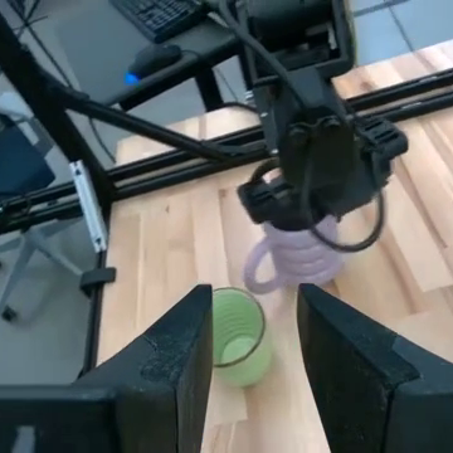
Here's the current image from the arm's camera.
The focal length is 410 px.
**To tap the lilac mug located at (306,259) on the edge nearest to the gripper, which edge should the gripper aim for, left or right as seen by the camera?**
left

**Asked which side of the lilac mug located at (306,259) the green mug located at (233,369) is on, which answer would be a lie, right or left?**
right

**Relative to the handle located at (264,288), is a rightward gripper move in the camera view a move toward or away from it?**
toward

